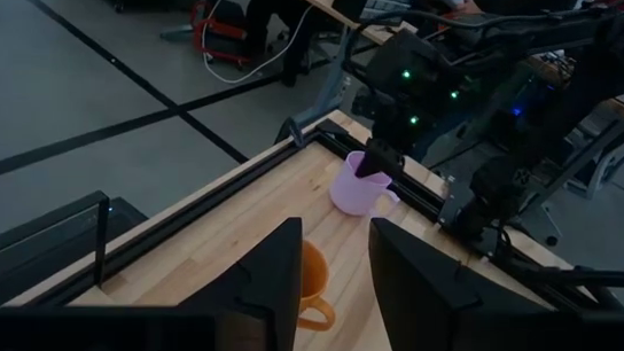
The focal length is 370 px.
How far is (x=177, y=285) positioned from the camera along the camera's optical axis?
0.449m

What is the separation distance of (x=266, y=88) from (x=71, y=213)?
111.28 inches

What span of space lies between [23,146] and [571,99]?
2063 mm

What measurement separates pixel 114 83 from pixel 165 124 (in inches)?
19.12

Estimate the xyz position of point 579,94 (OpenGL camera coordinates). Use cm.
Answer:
(41.4, 12.5, -57.2)

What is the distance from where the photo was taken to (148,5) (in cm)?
329.3

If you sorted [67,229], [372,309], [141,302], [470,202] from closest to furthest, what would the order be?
1. [67,229]
2. [141,302]
3. [372,309]
4. [470,202]

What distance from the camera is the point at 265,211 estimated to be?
596 mm

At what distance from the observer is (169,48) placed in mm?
2893

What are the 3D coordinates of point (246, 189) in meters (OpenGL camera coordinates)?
(-0.109, -0.024, -0.616)

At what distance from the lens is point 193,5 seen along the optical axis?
3542mm

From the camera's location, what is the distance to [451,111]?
0.492 m

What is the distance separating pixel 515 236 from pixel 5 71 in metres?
2.554

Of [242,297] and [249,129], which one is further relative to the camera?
[249,129]

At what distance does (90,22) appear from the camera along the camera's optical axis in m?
2.743

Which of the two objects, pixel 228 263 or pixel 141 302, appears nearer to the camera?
pixel 141 302

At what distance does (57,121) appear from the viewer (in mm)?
1887

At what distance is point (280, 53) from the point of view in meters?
3.369

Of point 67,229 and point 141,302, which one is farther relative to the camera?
point 141,302

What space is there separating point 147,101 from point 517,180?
86.59 inches

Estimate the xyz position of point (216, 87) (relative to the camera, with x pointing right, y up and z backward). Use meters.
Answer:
(-0.703, 0.644, -2.715)

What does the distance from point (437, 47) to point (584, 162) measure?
2394 millimetres

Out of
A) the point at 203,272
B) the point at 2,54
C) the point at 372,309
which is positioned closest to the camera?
the point at 203,272
